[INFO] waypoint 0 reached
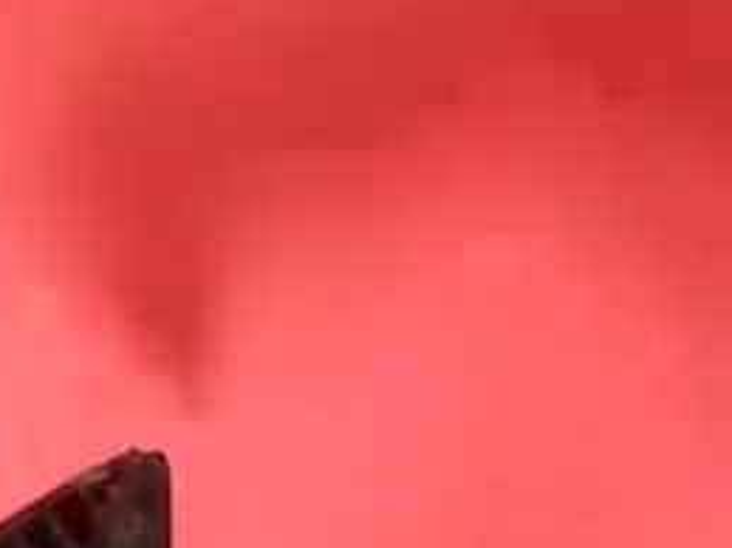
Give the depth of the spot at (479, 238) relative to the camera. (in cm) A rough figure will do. 16 cm.
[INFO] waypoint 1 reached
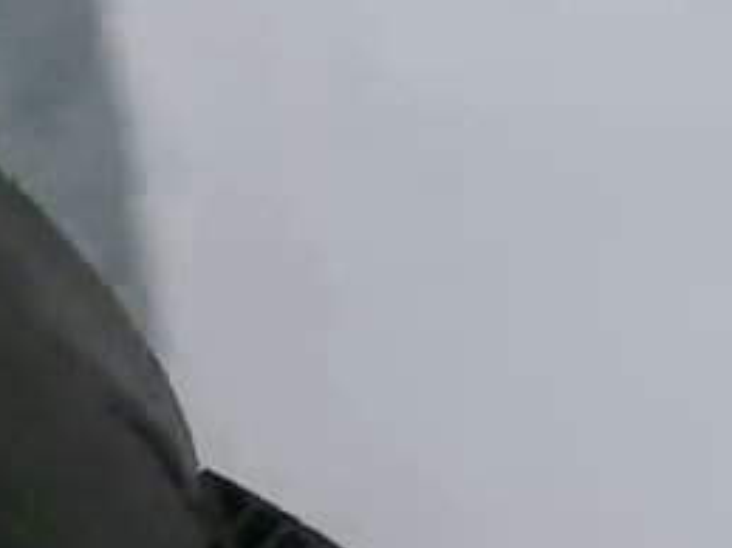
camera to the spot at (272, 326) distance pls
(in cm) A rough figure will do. 54 cm.
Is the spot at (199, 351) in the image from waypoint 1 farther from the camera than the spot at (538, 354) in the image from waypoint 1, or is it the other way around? The spot at (199, 351) in the image from waypoint 1.
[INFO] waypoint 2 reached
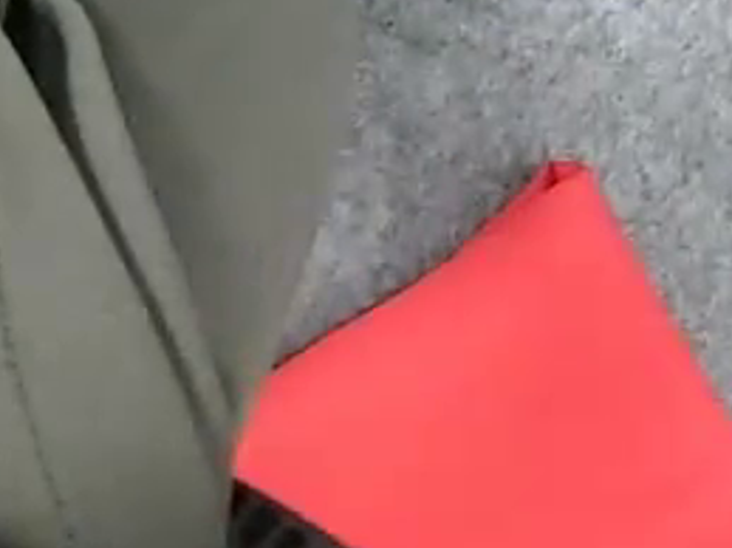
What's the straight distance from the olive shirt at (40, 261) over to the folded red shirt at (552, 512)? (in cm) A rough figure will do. 18 cm.
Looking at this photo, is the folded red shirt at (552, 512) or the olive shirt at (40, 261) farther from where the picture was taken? The folded red shirt.
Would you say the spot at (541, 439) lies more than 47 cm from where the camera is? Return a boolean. False
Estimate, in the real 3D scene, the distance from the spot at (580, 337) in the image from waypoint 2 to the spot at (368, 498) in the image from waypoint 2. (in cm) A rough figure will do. 6 cm.
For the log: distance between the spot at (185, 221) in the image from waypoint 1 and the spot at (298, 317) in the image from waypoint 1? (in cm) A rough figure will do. 6 cm.
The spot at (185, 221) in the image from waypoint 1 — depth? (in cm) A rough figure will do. 54 cm.
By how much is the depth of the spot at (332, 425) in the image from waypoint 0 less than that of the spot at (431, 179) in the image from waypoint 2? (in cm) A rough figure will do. 11 cm.
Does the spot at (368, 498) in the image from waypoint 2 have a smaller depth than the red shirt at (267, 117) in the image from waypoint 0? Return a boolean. False
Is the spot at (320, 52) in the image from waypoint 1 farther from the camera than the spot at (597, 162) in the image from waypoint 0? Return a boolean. True
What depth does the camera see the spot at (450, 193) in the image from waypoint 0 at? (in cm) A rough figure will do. 15 cm.
